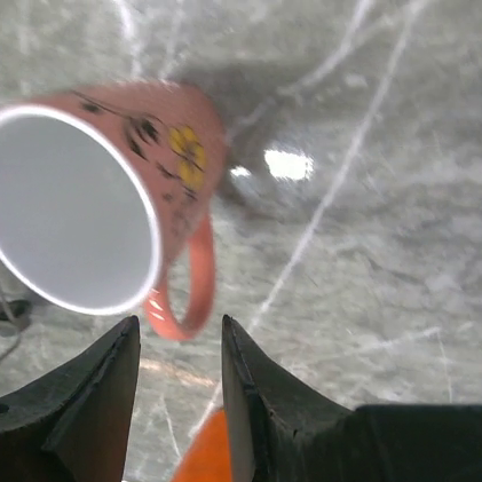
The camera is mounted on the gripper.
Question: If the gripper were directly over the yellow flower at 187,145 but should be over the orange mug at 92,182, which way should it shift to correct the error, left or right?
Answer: left

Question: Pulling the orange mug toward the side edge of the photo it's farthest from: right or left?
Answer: right

